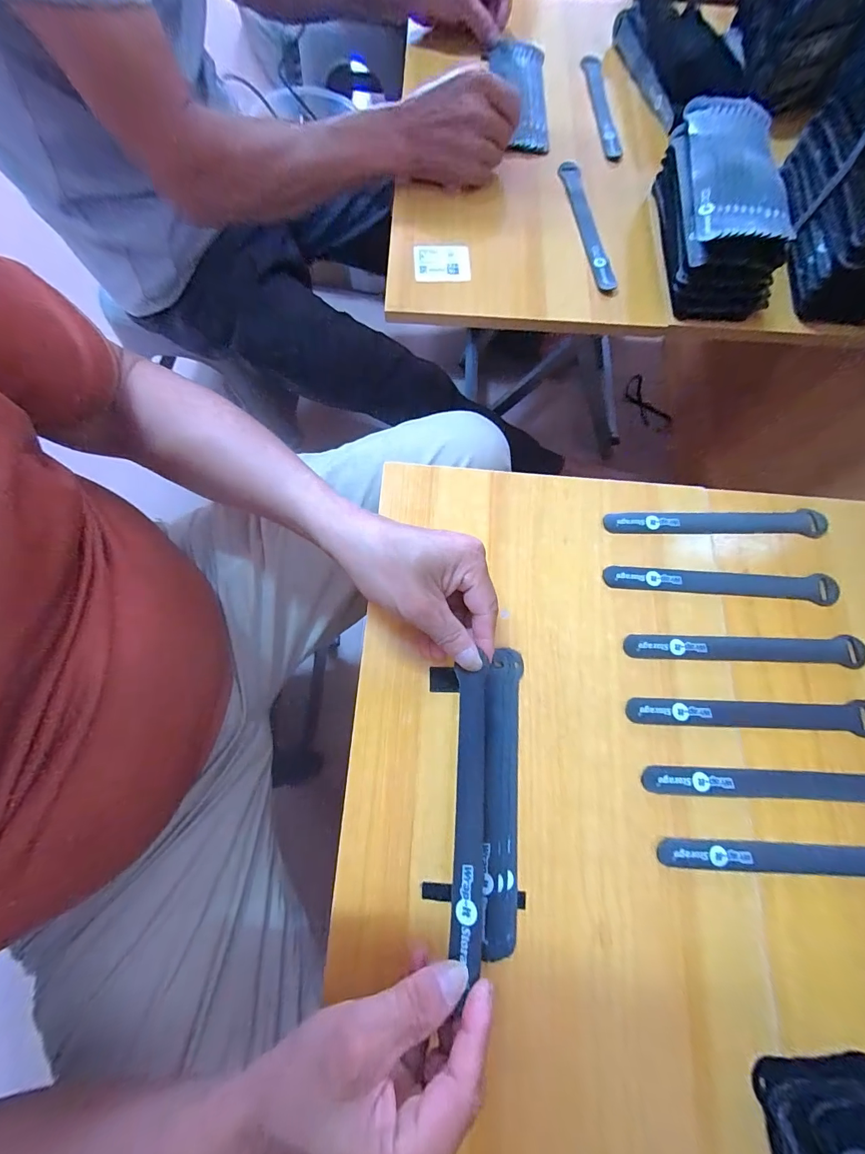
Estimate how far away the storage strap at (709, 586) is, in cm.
34.6
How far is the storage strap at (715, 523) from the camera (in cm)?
36.2
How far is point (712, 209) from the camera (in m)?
0.383
